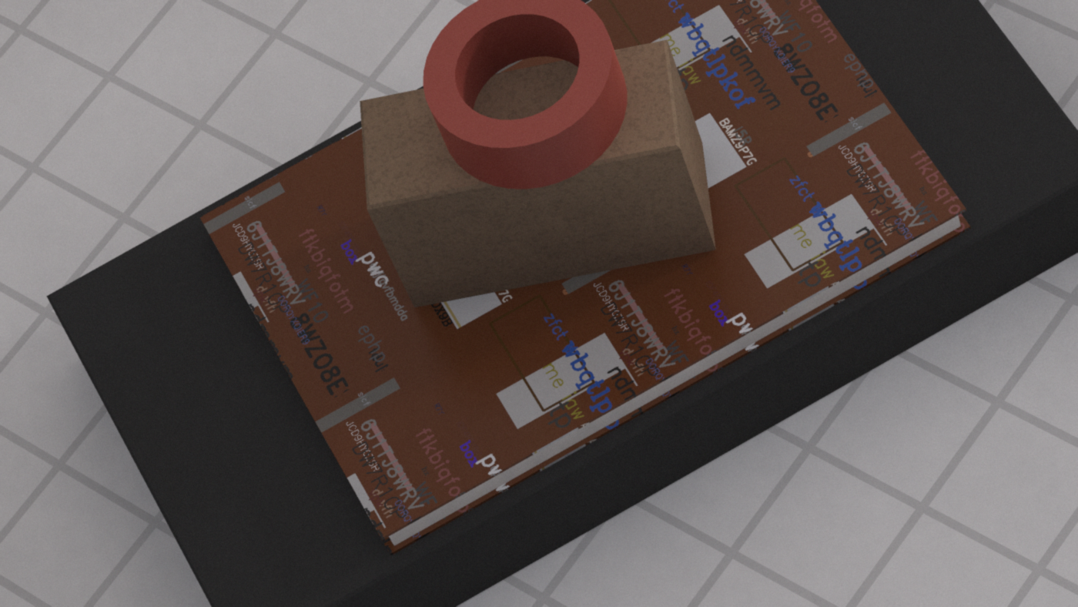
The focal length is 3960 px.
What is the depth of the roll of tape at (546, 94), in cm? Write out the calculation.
Actual size ≈ 5.0 cm
Edges: (425, 94), (626, 94)
Apparent size = 626 - 425 = 201 px
Depth = focal length · actual size / apparent size = 3960 · 5.0 / 201 = 98.5 cm
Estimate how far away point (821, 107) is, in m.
1.047
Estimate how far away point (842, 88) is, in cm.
104.9
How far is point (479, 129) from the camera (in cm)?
98.2
